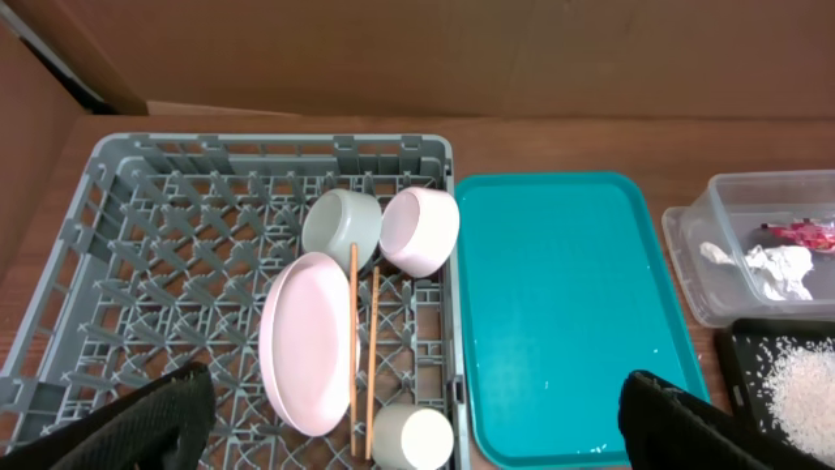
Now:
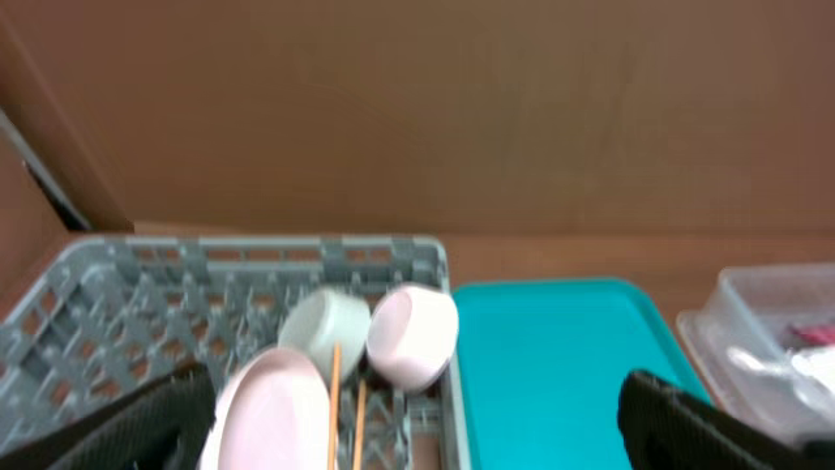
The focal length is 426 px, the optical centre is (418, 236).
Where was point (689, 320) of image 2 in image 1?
[674, 216]
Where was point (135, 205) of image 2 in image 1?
[144, 86]
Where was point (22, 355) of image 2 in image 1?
[88, 244]
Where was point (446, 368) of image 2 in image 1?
[448, 259]
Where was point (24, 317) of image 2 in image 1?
[80, 212]
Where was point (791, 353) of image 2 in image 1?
[756, 251]
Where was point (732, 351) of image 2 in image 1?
[704, 245]
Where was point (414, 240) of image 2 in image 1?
[422, 137]
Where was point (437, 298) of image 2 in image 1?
[442, 199]
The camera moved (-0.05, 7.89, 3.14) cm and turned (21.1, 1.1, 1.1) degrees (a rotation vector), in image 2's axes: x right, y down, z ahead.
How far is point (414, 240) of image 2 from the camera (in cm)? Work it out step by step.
Same point in image 1: (422, 137)
Lens distortion: small
Corrected for the turn = (422, 137) rotated by (-21.1, -1.1, -1.1) degrees = (413, 296)
Disparity in y = 296 - 240 = 56 px
Pixels from centre = 296 - 236 = 60 px
Depth = (focal length * move down - pixels from centre * move ahead) / disparity = (426 * 7.89 - 60 * 3.14) / 56 = (3361.14 - 188.4) / 56 = 3172.74 / 56 = 56.7 cm
